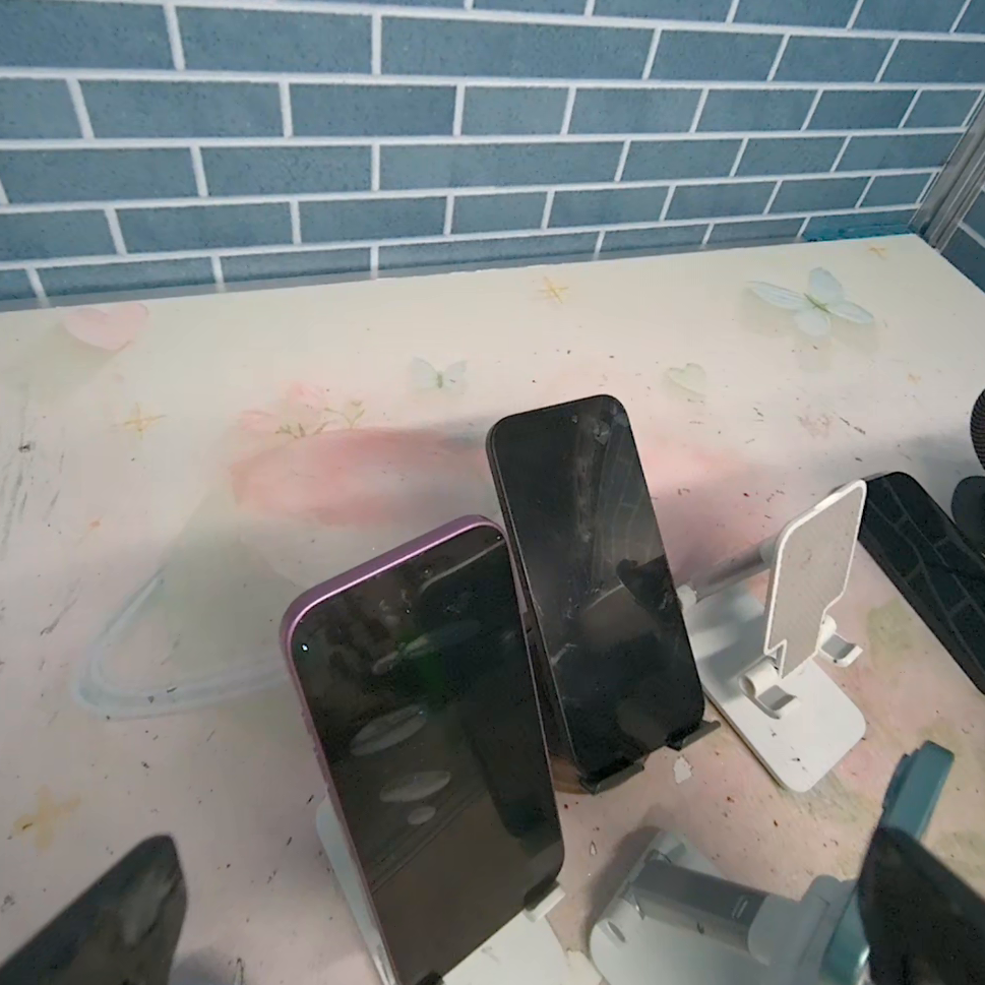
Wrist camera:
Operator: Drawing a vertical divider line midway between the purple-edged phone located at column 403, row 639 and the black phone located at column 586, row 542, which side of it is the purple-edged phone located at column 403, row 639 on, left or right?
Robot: left
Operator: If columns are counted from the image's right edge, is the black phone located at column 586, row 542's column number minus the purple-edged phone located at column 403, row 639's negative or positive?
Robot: negative
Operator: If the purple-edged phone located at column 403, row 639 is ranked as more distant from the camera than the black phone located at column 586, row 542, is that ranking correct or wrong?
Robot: wrong
